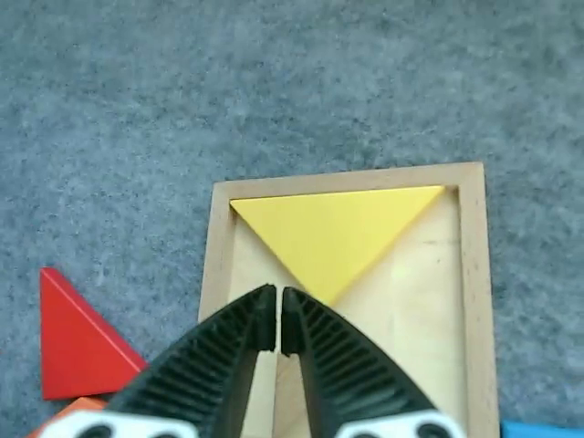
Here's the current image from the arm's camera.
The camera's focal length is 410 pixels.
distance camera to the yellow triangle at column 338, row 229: 17.1 cm
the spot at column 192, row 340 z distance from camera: 9.7 cm
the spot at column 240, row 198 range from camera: 19.3 cm
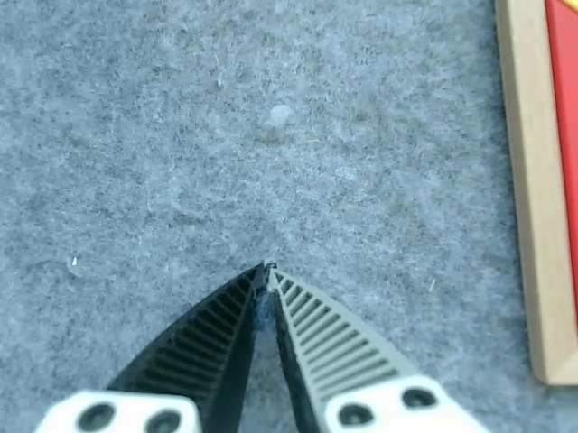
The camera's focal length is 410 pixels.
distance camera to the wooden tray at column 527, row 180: 11.7 cm
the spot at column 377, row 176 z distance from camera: 13.1 cm
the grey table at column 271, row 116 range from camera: 13.6 cm
